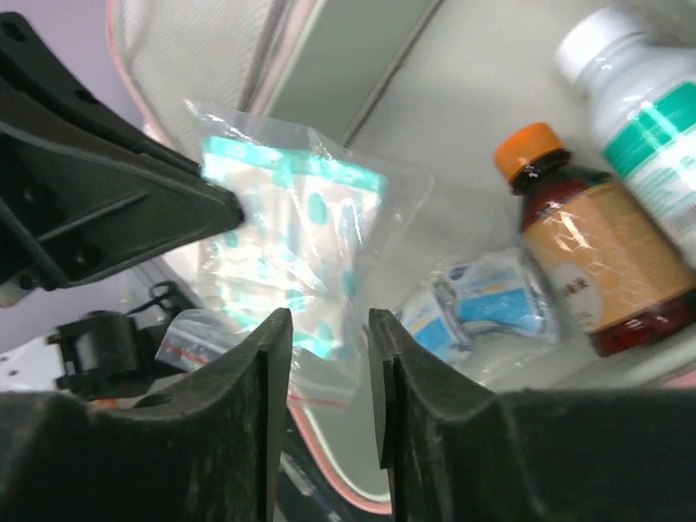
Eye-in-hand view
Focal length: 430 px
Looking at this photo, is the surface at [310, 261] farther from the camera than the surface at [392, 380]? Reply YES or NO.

YES.

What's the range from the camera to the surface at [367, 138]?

About 11.5 in.

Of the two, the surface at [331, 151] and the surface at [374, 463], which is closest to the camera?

The surface at [331, 151].

